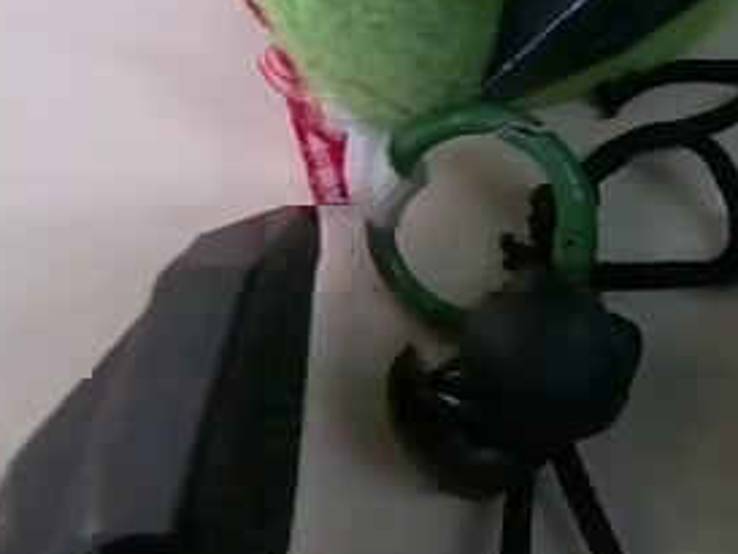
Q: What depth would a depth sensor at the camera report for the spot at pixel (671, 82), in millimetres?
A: ~116 millimetres.
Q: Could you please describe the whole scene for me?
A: A fuzzy green item with a dark patch is at the top, with a white loop, a green ring and a piece of red and white checked material close by. Black cords and a dark rounded object are on the right, and a dark gripper finger reaches in from the lower left. Everything is seen against a plain, pale surface.
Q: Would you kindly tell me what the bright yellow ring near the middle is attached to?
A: The ring is actually green, not yellow; a white loop passes around it.
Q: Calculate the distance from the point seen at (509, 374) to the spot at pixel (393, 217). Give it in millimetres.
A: ~22 millimetres.
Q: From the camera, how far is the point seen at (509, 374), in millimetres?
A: ~90 millimetres.
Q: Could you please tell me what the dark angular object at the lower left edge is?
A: Most likely the gripper's finger.
